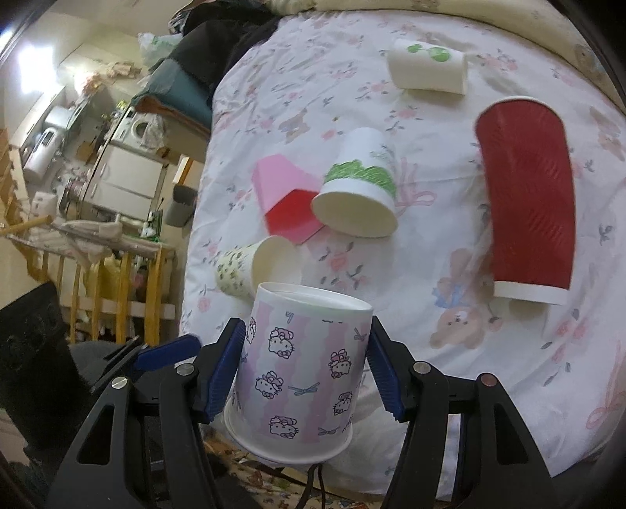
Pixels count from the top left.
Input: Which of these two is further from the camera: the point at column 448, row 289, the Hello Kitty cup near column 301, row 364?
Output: The point at column 448, row 289.
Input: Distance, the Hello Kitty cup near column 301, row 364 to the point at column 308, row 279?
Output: 16.4 centimetres.
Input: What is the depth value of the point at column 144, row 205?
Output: 207.1 centimetres.
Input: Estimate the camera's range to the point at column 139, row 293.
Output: 160.9 centimetres.
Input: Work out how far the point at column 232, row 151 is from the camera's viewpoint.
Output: 36.0 centimetres.
